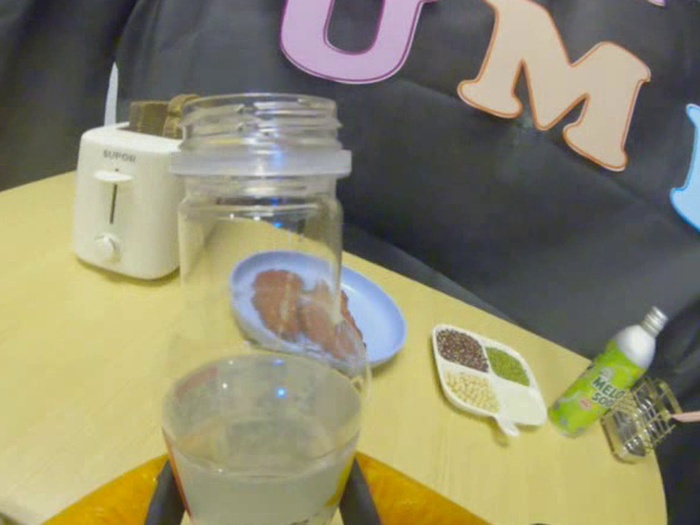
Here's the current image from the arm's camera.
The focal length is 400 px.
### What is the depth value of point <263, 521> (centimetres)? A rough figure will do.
9 centimetres

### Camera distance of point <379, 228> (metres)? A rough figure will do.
0.76 metres

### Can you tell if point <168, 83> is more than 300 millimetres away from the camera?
yep

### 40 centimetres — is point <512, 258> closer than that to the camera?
nope

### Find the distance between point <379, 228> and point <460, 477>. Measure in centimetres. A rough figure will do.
55 centimetres

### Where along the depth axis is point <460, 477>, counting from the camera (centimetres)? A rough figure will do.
28 centimetres

